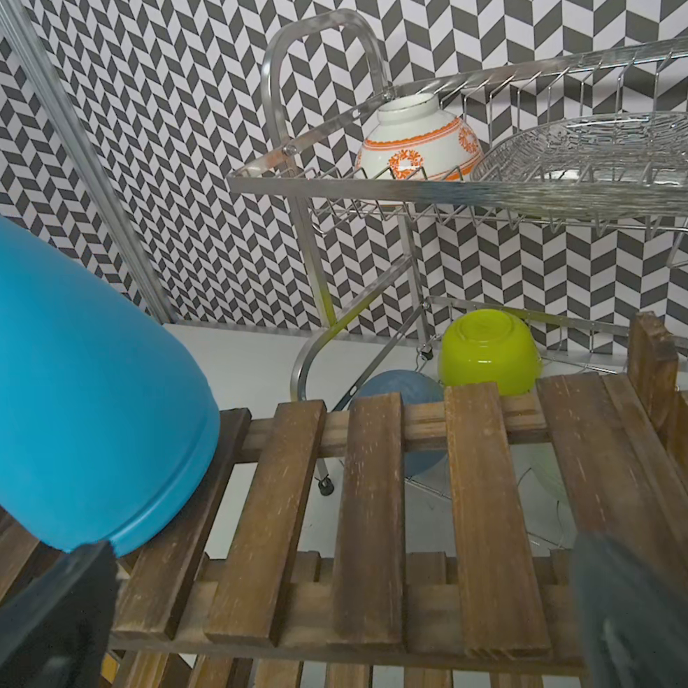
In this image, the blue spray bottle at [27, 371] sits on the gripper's left.
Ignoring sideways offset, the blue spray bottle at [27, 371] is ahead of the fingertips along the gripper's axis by 0.069 m.
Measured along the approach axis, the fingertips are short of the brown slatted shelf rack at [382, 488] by 0.065 m.
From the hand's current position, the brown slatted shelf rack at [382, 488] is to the right.
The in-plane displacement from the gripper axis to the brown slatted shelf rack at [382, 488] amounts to 0.025 m right and 0.055 m down.
